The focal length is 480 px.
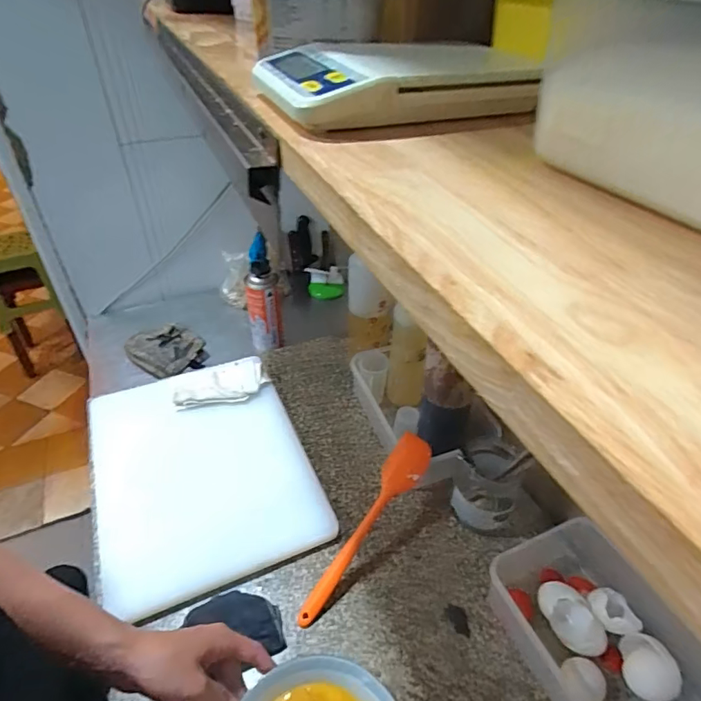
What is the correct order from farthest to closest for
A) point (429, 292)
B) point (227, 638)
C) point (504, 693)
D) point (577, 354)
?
point (504, 693), point (227, 638), point (429, 292), point (577, 354)

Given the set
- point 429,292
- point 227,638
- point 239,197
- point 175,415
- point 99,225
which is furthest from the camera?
point 99,225

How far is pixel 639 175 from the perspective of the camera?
19.5 centimetres

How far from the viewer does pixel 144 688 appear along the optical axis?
41.2 cm

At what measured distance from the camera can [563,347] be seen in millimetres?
129

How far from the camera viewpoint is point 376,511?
2.143ft

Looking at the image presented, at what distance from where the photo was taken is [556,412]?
112mm

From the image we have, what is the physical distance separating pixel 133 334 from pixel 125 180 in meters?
0.34

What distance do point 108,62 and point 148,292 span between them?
50.3 centimetres

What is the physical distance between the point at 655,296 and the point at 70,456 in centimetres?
235.4

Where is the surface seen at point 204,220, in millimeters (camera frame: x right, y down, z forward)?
(-328, -292, 1075)

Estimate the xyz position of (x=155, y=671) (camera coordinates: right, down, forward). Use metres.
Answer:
(-0.169, 0.279, 0.416)

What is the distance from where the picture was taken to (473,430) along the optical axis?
73.0 centimetres

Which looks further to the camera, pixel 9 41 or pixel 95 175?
pixel 95 175

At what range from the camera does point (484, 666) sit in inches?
21.90

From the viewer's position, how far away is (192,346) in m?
1.00

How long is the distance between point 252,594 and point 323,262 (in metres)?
0.86

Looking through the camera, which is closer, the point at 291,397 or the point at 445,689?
the point at 445,689

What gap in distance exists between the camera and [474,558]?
654 mm

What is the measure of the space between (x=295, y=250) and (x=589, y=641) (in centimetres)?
105.3

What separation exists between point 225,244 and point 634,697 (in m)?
1.04

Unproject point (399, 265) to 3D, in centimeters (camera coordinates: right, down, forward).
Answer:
(1.7, -2.9, 16.7)

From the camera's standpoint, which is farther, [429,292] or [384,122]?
[384,122]
